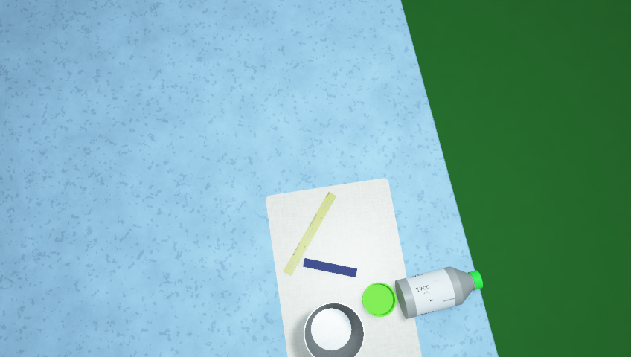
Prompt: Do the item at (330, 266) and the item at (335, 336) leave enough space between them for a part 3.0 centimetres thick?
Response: yes

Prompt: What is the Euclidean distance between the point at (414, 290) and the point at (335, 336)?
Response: approximately 15.3 centimetres

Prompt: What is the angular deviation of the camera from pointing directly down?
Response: approximately 12°

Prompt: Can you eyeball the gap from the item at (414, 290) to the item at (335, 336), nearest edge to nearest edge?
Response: approximately 7.7 centimetres

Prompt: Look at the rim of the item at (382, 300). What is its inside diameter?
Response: approximately 5.1 centimetres

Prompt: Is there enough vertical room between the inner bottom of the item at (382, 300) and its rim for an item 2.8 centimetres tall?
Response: no

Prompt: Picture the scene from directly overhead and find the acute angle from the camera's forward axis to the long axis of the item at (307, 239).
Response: approximately 25°

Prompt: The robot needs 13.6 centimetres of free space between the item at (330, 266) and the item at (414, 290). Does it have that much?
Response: no

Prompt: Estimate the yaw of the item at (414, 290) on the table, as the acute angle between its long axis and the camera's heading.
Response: approximately 71°

